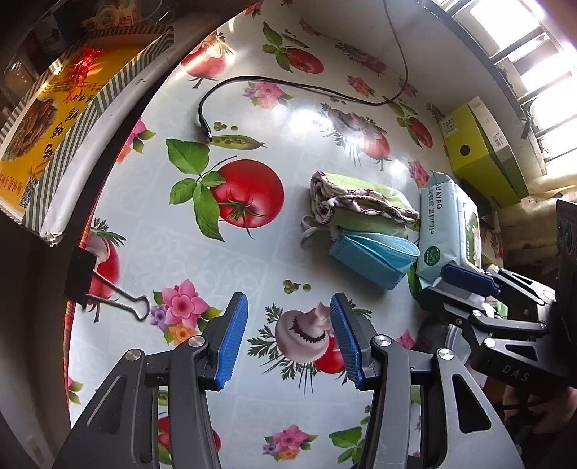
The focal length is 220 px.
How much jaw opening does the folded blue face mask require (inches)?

1.8

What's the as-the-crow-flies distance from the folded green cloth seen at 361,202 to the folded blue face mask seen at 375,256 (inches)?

2.1

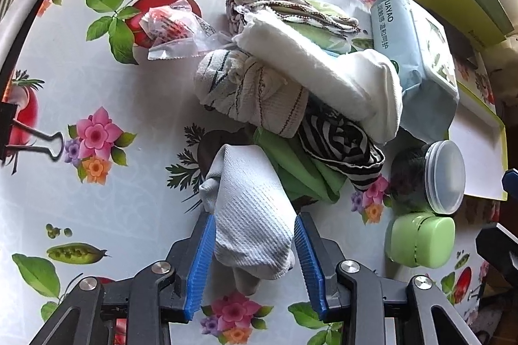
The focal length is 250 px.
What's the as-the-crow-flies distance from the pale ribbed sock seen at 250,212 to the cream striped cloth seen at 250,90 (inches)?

2.9

